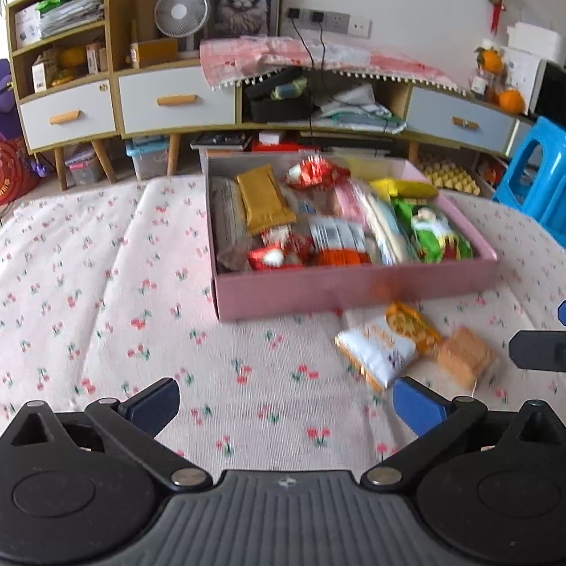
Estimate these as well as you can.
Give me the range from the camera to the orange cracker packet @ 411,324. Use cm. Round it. Its depth is about 24 centimetres.
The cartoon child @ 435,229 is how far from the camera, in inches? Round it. Roughly 11 inches.
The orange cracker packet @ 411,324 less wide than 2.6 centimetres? no
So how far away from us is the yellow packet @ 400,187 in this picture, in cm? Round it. Estimated at 32 centimetres.
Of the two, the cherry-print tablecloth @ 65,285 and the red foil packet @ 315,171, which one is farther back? The red foil packet, by depth.
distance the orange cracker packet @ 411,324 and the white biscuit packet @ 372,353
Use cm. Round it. Just about 4 centimetres.
